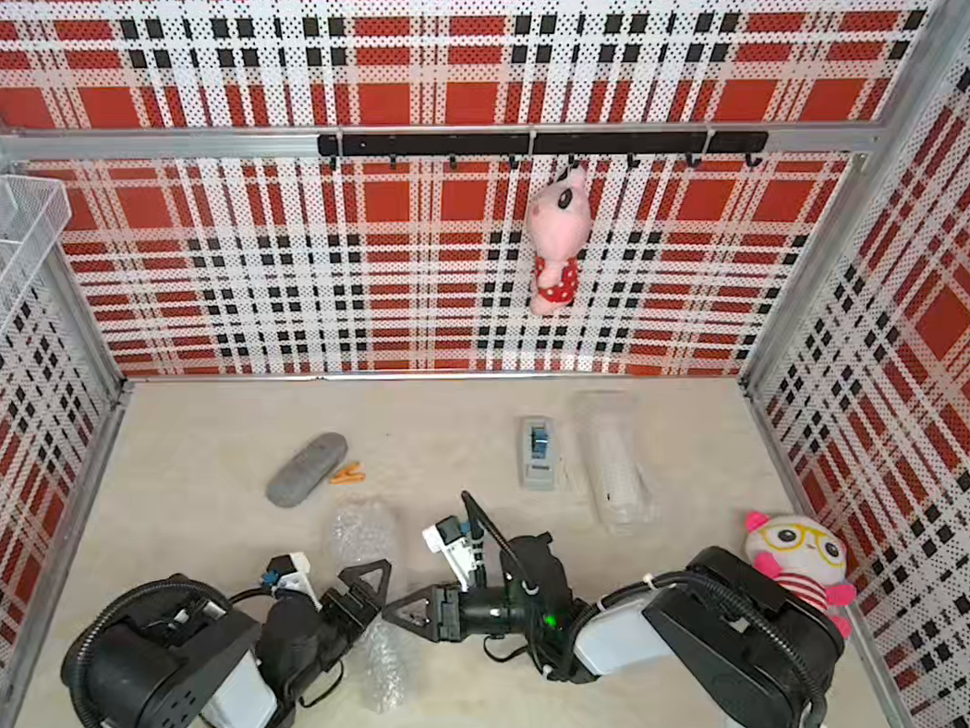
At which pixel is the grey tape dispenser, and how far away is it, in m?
(538, 436), 1.071 m
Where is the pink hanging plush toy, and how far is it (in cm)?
(555, 226), 92.5 cm
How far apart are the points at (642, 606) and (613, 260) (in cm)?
69.0
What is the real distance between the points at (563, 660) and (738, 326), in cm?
78.4
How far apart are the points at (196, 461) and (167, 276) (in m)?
0.31
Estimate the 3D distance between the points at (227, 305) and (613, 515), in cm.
72.3
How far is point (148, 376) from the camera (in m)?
1.28
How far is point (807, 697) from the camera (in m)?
0.50
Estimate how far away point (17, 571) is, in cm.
98.9
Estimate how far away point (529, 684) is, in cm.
88.4
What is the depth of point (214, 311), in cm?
117.7
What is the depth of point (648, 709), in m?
0.86
